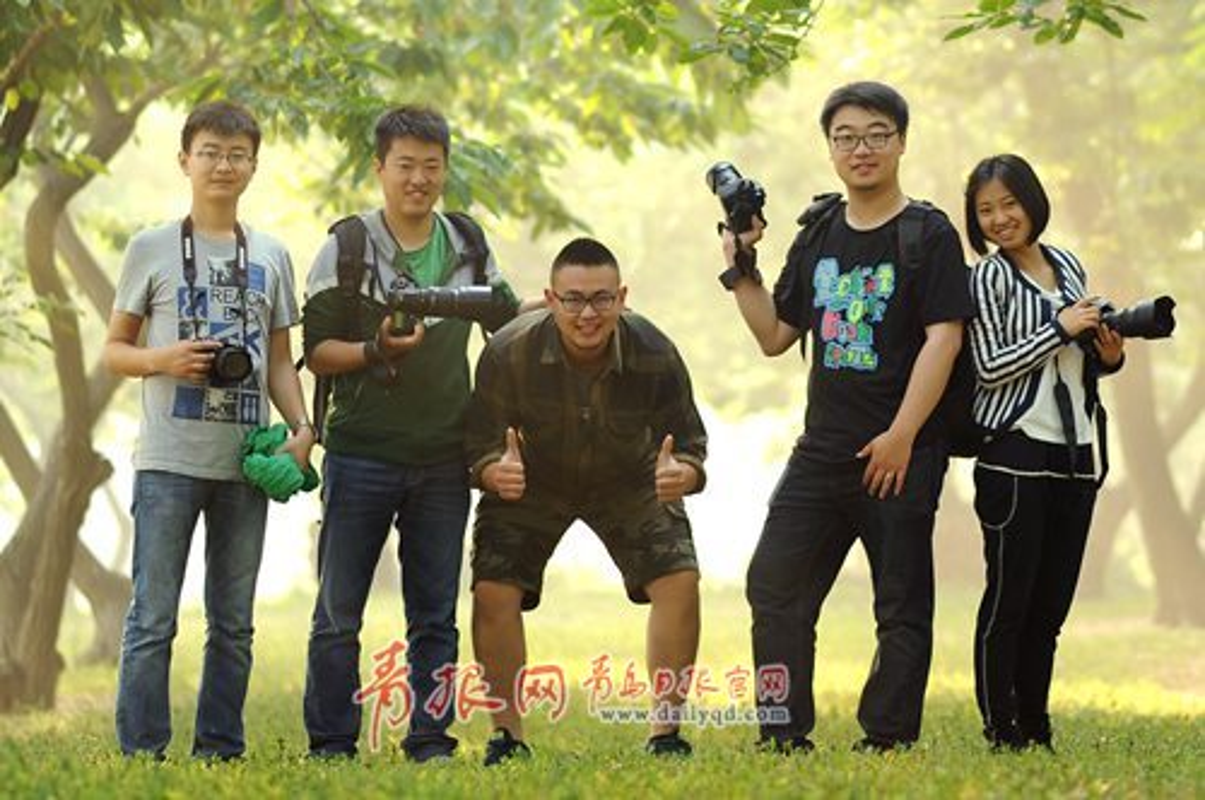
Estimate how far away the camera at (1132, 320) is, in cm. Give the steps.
Endpoints: (1100, 323), (1174, 313)
Real size ≈ 19.4 cm
Size in the image = √((1174 - 1100)² + (323 - 313)²) = 75 px
Focal length ≈ 2850 px
Depth = focal length × real size / size in the image = 2850 × 19.4 / 75 = 737.2 cm
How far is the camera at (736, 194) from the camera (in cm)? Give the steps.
Endpoints: (719, 162), (749, 230)
Real size ≈ 19.7 cm
Size in the image = √((749 - 719)² + (230 - 162)²) = 74 px
Depth = focal length × real size / size in the image = 2850 × 19.7 / 74 = 758.7 cm
